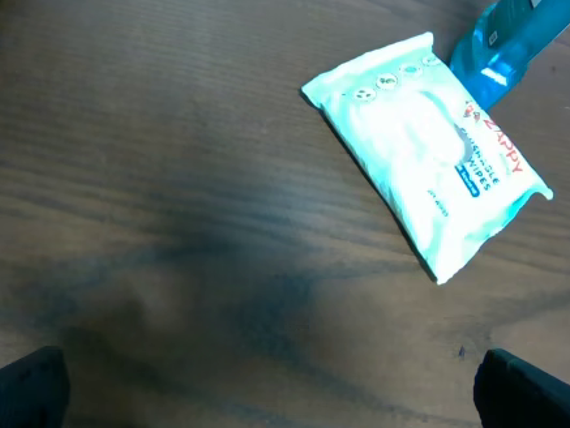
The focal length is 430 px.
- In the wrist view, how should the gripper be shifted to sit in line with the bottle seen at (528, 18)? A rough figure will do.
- Right by 13 cm, then up by 7 cm.
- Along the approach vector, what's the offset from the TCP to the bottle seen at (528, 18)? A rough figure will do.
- 17 cm.
